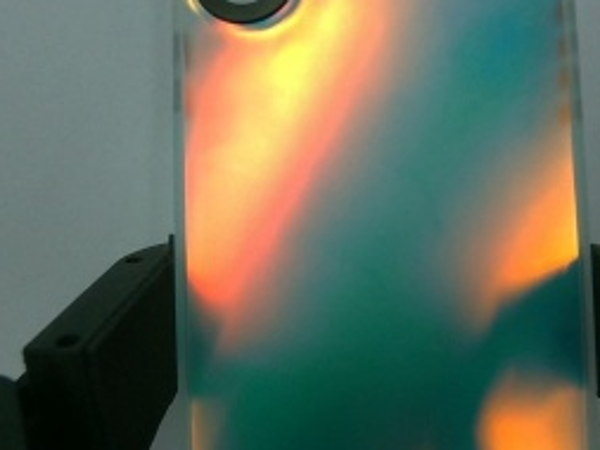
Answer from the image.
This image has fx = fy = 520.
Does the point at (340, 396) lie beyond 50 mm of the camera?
yes
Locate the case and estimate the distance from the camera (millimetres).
(383, 247), 85 mm
